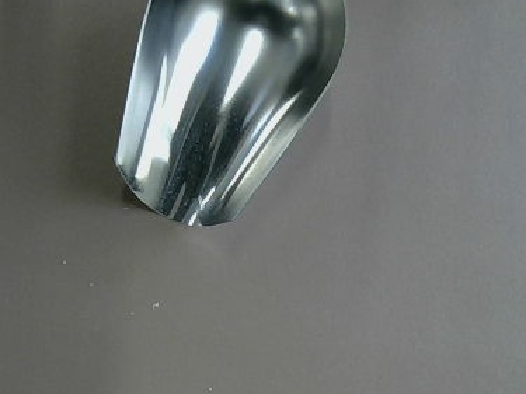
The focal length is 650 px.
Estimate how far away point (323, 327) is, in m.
0.352
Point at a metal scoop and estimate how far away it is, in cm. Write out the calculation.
Position in the image: (243, 27)
Endpoints: (138, 51), (316, 102)
Size in pixels = √((316 − 138)² + (102 − 51)²) = 185 px
Real size ≈ 9.2 cm
Distance = focal length × real size ÷ size in pixels = 650 × 9.2 ÷ 185 = 32.3 cm
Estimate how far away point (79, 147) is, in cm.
34.9
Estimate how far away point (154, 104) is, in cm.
32.4
